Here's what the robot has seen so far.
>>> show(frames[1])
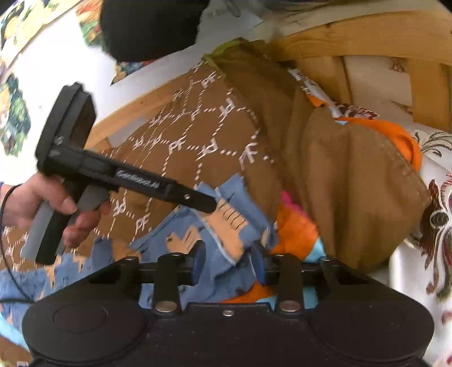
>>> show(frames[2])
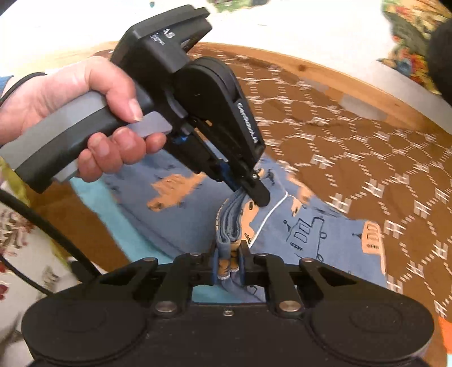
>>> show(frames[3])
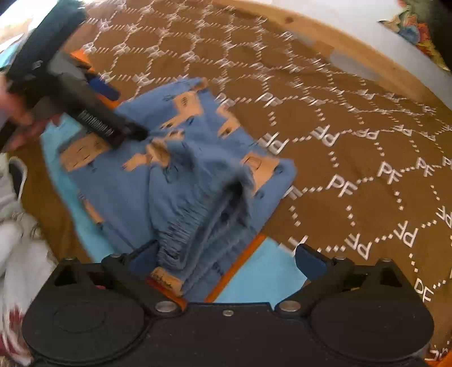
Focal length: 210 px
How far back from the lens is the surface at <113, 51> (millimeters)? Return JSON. {"answer_mm": 284}
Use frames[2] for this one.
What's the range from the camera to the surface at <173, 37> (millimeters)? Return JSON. {"answer_mm": 106}
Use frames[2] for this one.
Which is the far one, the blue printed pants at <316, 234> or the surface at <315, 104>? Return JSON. {"answer": "surface at <315, 104>"}
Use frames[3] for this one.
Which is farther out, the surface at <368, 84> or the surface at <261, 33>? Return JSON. {"answer": "surface at <261, 33>"}
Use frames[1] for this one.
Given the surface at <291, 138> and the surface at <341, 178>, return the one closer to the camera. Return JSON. {"answer": "surface at <341, 178>"}
